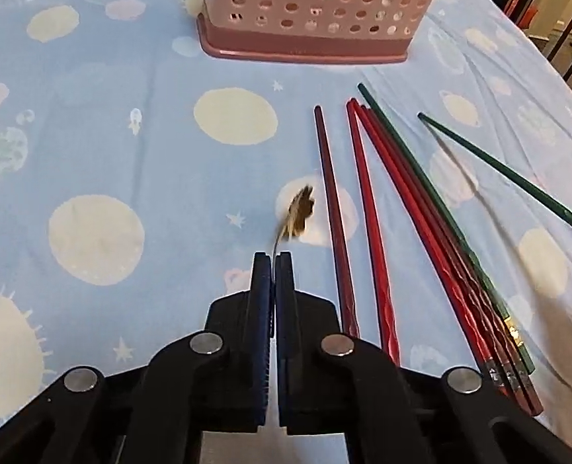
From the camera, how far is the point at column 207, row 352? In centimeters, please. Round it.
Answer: 8
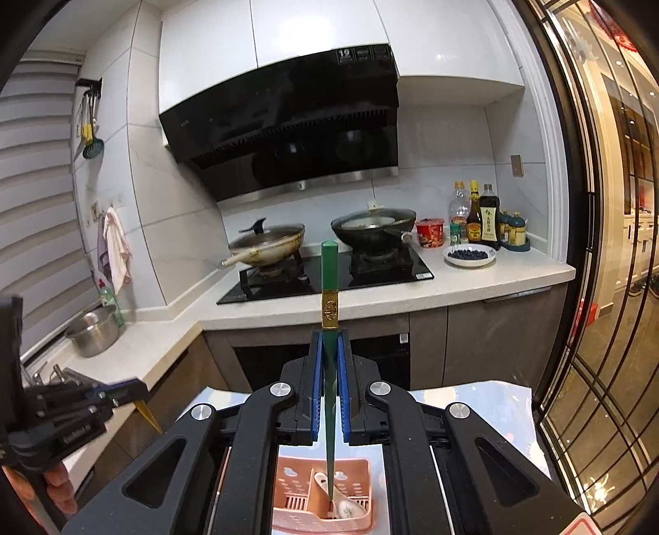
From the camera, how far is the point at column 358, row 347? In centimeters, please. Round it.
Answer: 76
